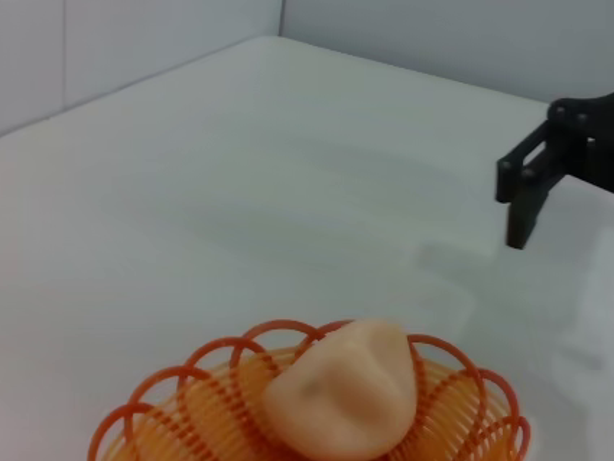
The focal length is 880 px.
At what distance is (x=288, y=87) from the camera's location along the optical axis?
83.0 cm

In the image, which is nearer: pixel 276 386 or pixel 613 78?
pixel 276 386

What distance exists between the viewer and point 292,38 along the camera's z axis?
100.4cm

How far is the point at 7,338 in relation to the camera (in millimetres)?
421

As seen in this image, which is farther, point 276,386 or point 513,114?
point 513,114

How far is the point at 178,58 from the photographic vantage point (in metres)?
0.820

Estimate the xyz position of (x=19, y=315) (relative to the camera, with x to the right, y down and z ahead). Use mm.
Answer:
(-142, 42, 439)

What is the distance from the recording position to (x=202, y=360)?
426mm

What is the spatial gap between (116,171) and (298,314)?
0.657 ft

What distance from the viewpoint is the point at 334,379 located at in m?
0.356

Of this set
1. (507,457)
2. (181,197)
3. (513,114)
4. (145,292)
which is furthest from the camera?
(513,114)

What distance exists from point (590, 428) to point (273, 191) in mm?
280

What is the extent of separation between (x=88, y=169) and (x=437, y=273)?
0.802ft

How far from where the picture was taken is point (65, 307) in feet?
1.482

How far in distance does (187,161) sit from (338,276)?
17.8cm

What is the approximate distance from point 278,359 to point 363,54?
0.648m

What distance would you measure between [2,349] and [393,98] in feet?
1.706

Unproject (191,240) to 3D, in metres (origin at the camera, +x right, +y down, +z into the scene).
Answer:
(-0.070, 0.006, 0.534)

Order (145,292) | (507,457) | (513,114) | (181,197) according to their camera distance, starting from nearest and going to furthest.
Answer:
1. (507,457)
2. (145,292)
3. (181,197)
4. (513,114)

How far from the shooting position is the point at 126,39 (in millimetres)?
729

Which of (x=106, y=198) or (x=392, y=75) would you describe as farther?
(x=392, y=75)

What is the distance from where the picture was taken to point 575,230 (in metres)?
0.632

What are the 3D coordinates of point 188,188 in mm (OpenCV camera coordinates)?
(-80, -28, 599)
